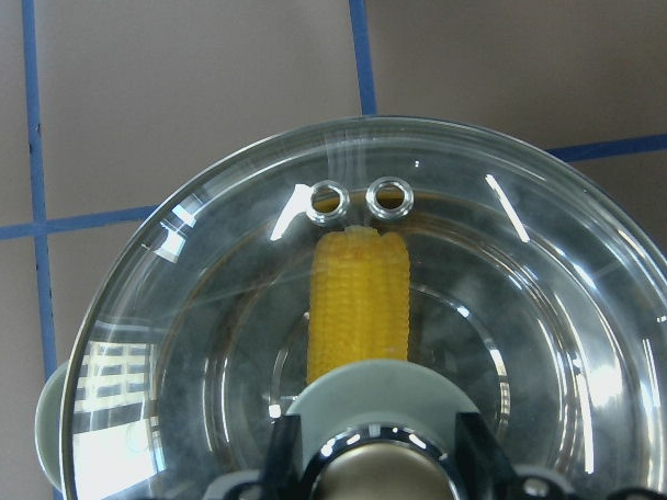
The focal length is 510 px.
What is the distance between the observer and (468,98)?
337 mm

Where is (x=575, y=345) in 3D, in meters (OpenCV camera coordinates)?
(0.109, 0.043, 0.227)

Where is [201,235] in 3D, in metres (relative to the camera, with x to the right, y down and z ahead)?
(-0.055, -0.006, 0.211)

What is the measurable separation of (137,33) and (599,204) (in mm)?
336

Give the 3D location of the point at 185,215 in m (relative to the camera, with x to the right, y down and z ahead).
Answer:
(-0.059, -0.014, 0.205)

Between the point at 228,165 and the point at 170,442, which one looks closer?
the point at 228,165

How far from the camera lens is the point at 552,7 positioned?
0.335 m

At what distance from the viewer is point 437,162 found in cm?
20.5

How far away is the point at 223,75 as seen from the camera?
36.1 cm

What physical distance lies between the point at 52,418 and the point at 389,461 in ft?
0.564

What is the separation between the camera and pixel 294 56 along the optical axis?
355 millimetres

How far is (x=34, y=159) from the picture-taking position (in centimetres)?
37.6

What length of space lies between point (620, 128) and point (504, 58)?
3.46 inches

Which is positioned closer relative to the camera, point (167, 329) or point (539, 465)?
point (167, 329)

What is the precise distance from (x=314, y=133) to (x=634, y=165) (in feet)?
0.762

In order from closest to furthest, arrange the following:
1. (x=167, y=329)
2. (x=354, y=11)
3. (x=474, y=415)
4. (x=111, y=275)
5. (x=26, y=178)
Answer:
1. (x=474, y=415)
2. (x=111, y=275)
3. (x=167, y=329)
4. (x=354, y=11)
5. (x=26, y=178)

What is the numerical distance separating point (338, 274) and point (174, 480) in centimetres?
11.7

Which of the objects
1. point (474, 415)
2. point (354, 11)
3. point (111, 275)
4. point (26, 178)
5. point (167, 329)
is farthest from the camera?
point (26, 178)

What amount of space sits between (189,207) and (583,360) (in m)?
0.182

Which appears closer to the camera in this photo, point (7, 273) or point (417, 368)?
point (417, 368)

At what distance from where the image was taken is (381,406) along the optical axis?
15.2cm

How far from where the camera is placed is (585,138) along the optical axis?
1.068ft

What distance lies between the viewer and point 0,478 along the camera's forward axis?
14.13 inches
